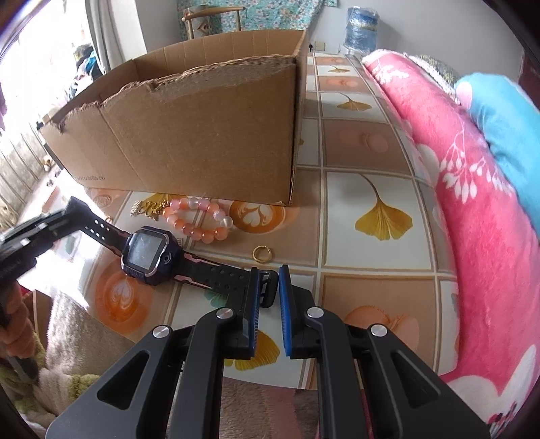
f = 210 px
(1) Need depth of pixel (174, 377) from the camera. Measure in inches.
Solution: 2.2 in
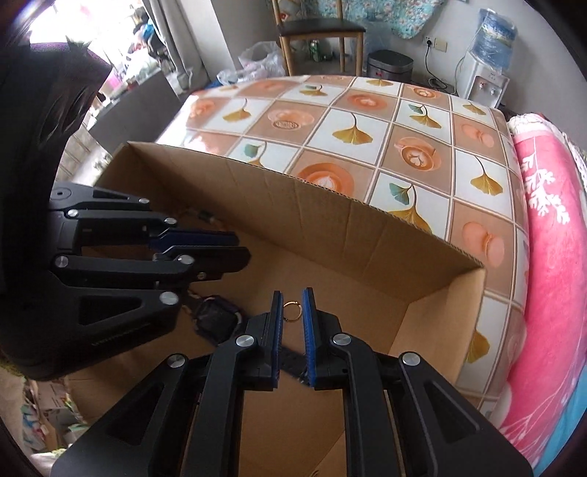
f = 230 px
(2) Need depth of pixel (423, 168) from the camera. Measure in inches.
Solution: 9.2 in
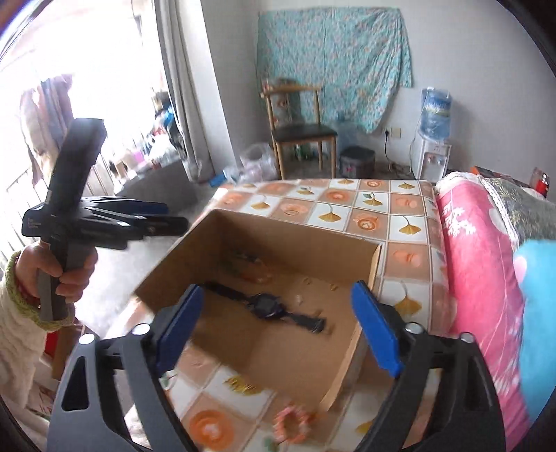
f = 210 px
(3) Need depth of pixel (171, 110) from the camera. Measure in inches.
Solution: 61.3 in
